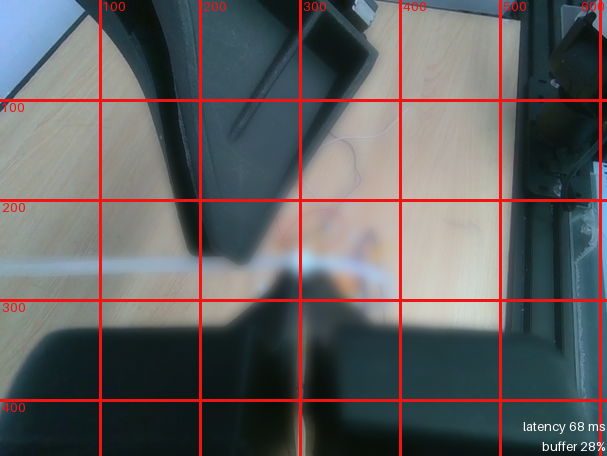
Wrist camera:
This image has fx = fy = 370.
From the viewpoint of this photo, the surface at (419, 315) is 374 millimetres away.
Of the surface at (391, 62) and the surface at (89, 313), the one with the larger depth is the surface at (391, 62).
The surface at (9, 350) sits 372 millimetres from the camera.
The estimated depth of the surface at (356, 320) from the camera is 84 millimetres.
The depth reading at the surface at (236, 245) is 109 millimetres.
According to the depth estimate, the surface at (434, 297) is 383 millimetres from the camera.
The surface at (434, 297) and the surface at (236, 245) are 321 millimetres apart.
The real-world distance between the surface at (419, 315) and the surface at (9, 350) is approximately 416 millimetres.
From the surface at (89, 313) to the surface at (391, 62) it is 515 millimetres.
